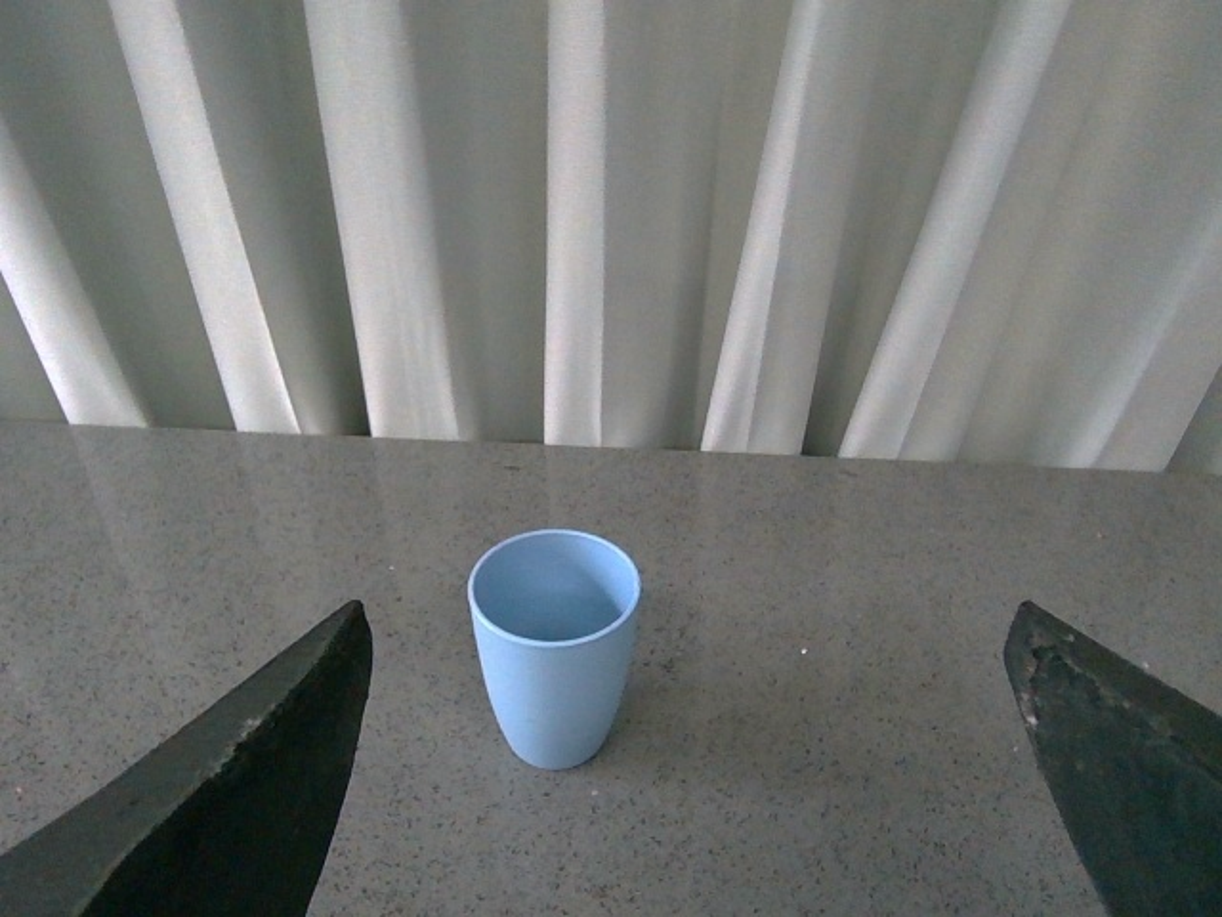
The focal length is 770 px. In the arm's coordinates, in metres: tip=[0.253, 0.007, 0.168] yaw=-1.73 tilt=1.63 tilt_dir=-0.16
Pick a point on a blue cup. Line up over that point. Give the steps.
Blue cup: at (556, 648)
Spot straight below the gripper: below the picture
Error right in the picture ≈ -0.026 m
Error up in the picture ≈ 0.163 m
Picture right, in the arm's axes = (cos(yaw), sin(yaw)) = (cos(-1.73), sin(-1.73)) = (-0.159, -0.987)
Picture up, in the arm's axes = (-sin(yaw), cos(yaw)) = (0.987, -0.159)
Move = error right × picture right + error up × picture up = -0.026 × (-0.159, -0.987) + 0.163 × (0.987, -0.159) = (0.165, 0.000) m
New position = tip + move = (0.253, 0.007) + (0.165, 0.000) = (0.418, 0.007) m
Length of the move = √(0.165² + 0.000²) = 0.165 m
Already lined up (within 0.02 m)? 0.165 ≥ 0.02, so no
